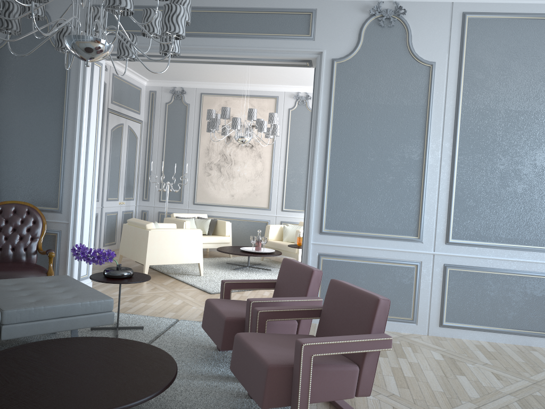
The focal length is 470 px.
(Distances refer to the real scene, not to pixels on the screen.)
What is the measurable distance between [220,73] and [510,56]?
4.28 meters

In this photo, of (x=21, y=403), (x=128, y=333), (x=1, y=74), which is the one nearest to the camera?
(x=21, y=403)

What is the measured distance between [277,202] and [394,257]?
3928 millimetres

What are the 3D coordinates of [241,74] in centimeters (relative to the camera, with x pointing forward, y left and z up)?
(696, 46, 180)

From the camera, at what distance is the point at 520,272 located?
3680mm

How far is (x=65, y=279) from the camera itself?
3213mm

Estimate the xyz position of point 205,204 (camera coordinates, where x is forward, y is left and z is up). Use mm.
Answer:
(7748, 1105, -140)

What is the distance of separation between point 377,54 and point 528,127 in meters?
1.31

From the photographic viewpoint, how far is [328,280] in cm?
388

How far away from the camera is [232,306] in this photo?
2850 millimetres

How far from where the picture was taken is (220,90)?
7.72m

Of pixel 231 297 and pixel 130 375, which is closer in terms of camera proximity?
pixel 130 375

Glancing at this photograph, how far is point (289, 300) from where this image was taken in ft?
8.75

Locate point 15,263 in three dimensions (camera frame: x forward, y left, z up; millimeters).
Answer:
(3838, 2093, -550)

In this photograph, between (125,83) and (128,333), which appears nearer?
(128,333)

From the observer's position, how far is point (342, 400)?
2406 mm

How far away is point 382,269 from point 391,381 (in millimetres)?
1167

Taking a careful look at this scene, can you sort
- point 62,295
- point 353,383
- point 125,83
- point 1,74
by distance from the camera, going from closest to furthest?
point 353,383 → point 62,295 → point 1,74 → point 125,83

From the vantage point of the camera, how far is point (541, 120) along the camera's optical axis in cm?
366

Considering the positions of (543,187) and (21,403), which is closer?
(21,403)

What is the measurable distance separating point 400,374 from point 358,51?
2464 millimetres

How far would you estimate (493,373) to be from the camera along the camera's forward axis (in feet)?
9.97

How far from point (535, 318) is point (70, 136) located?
4142 mm
